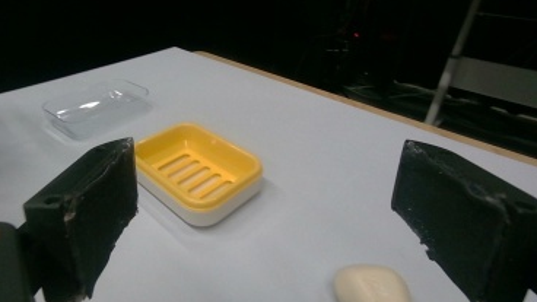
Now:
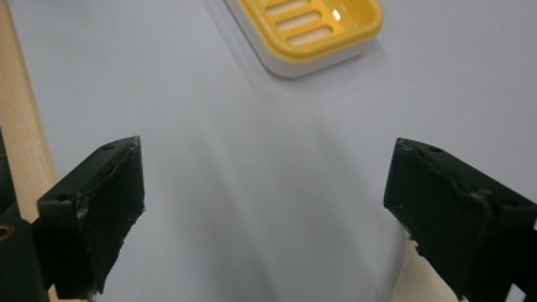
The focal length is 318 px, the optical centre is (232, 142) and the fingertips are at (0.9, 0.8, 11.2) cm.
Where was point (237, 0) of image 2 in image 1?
[153, 183]
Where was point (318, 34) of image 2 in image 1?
[222, 187]
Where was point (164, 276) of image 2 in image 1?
out of view
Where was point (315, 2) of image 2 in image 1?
[214, 168]
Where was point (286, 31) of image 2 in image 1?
[198, 193]
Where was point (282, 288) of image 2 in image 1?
out of view
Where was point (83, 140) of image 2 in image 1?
out of view
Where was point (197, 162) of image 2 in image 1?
out of view
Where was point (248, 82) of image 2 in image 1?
[179, 240]
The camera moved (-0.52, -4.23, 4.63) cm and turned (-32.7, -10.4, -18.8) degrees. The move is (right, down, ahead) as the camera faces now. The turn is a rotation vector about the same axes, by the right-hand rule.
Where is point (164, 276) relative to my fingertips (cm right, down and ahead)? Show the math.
In image 1: out of view, so can't triangulate
Depth ≈ 18.3 cm
Right of the camera = (x − centre x) × depth ÷ focal length = (164 − 232) × 18.3 ÷ 318 = -3.9 cm
Down from the camera = (y − centre y) × depth ÷ focal length = (276 − 142) × 18.3 ÷ 318 = 7.7 cm
From the fingertips = (right, down, depth) − fingertips = (-3.9, 7.7, 18.3) − (0.9, 0.8, 11.2) = (-4.8, 6.9, 7.1) cm
If I closed now, would that point be between the fingertips? no
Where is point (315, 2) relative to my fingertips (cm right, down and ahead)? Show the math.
In image 1: (214, 168)
Lens distortion: small, but the shift is too small to rely on once the turn is undone
Depth ≈ 26.0 cm
Right of the camera ≈ 6.9 cm
Down from the camera ≈ -11.6 cm
From the fingertips = (right, down, depth) − fingertips = (6.9, -11.6, 26.0) − (0.9, 0.8, 11.2) = (6.0, -12.4, 14.8) cm
If I closed now, would that point be between the fingertips? no
